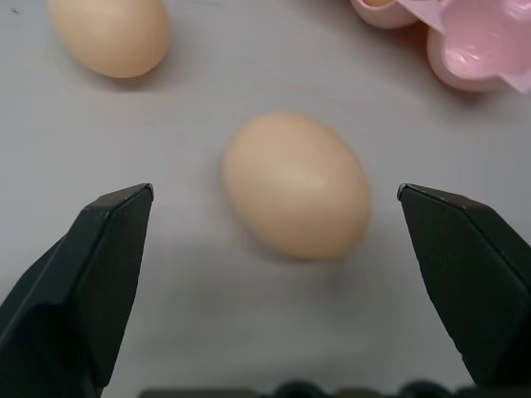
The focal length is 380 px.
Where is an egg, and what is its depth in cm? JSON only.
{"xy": [296, 186], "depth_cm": 10.0}
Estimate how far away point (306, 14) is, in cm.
16.5
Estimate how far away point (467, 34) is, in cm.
15.0
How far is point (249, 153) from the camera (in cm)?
10.6
